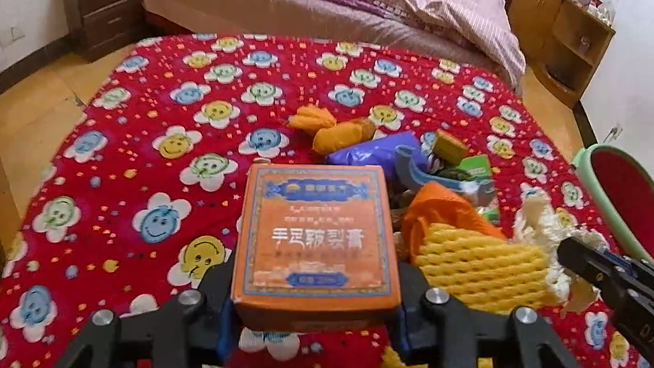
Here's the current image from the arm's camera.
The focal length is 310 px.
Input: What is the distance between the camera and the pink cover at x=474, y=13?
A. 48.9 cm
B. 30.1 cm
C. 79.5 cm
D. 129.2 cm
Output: C
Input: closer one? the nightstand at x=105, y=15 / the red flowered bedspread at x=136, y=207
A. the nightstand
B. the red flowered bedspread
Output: B
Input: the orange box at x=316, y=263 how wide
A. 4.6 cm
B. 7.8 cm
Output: A
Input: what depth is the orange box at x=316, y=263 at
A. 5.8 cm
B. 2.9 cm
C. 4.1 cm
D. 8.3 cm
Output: D
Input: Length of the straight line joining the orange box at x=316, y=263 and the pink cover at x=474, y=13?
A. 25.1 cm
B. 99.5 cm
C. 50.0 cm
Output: B
